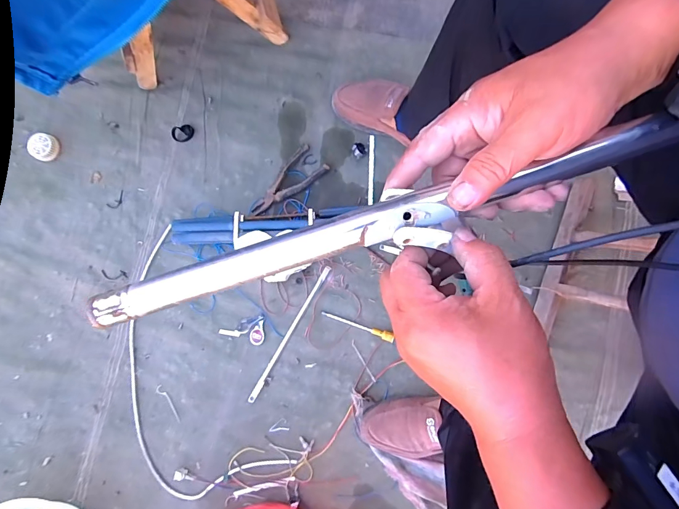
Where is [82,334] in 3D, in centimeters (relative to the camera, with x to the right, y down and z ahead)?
(-47.9, 15.0, 69.7)

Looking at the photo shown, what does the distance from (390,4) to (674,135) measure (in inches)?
25.92

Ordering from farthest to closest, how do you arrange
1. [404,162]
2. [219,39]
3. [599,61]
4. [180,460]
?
[219,39] > [180,460] > [404,162] > [599,61]

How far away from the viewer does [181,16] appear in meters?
0.75

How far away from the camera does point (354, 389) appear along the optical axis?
68.0 centimetres

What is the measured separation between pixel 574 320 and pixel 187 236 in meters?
0.73

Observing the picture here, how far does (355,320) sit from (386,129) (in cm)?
35.5

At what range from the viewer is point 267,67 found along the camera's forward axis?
0.74 meters

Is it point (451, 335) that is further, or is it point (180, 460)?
point (180, 460)

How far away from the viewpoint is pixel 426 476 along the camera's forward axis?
2.133 feet

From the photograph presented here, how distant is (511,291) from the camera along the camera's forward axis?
0.22 m

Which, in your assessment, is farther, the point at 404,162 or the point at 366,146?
the point at 366,146

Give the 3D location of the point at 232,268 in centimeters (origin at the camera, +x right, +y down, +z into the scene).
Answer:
(-7.3, 0.9, 25.4)

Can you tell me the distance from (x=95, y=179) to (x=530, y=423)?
31.85 inches

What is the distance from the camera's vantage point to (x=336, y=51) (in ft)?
2.40

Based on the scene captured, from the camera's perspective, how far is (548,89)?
20.1 centimetres

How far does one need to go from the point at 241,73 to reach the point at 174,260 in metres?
0.38

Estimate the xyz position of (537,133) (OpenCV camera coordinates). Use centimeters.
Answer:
(10.9, -6.6, 20.5)

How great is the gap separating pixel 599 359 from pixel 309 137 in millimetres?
673

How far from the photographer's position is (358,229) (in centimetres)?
24.5

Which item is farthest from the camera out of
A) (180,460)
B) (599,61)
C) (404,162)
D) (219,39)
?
(219,39)

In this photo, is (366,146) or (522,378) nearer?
(522,378)

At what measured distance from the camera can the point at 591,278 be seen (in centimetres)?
67.9
